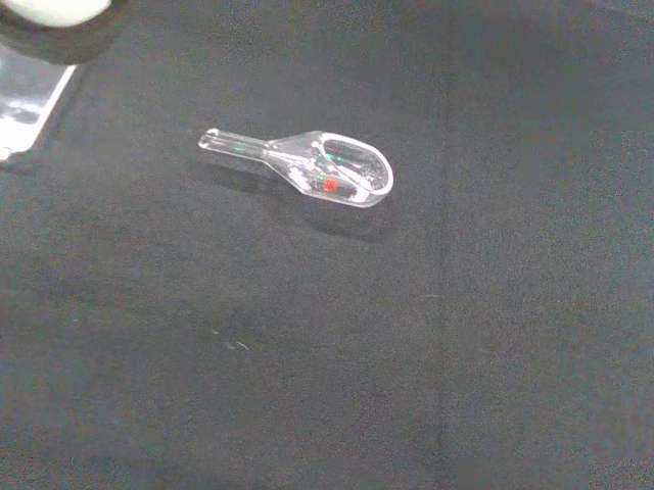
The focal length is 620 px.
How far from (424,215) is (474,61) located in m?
0.152

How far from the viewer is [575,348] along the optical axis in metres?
0.339

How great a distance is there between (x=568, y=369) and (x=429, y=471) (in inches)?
3.95

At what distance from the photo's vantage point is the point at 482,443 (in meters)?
0.297

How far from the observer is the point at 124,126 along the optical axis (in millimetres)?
352

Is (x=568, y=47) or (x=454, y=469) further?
(x=568, y=47)

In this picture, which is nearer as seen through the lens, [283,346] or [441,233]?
[283,346]

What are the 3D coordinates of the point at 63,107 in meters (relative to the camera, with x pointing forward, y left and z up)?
(0.350, 0.148, 0.077)

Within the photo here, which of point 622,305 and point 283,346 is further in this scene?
point 622,305

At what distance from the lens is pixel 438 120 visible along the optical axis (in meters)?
0.410

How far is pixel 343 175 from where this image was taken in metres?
0.356

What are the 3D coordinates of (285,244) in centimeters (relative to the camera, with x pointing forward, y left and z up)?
(33.2, 2.4, 0.1)

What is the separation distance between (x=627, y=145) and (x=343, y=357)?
0.903ft

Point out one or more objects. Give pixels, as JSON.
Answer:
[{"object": "clear scoop", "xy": [322, 168]}]

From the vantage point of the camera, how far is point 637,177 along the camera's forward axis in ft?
1.402

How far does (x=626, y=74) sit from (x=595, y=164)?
0.380ft

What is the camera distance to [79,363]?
0.906 feet

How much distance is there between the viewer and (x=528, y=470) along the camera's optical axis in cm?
29.5
